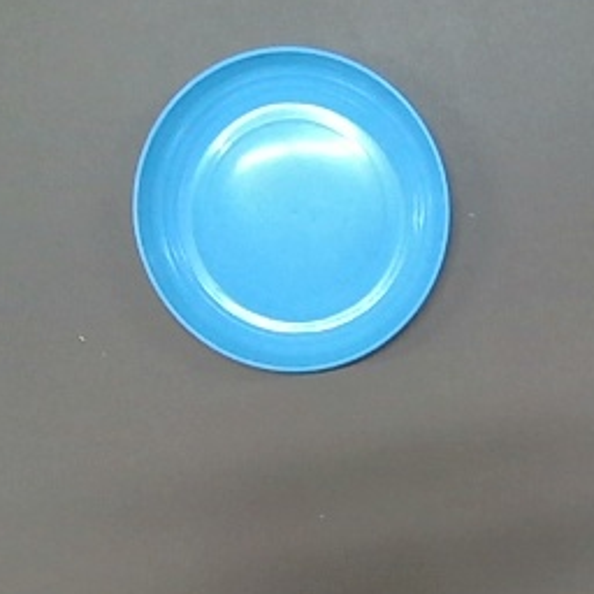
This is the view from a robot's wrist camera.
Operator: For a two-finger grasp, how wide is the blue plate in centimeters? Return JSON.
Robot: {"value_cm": 19.5}
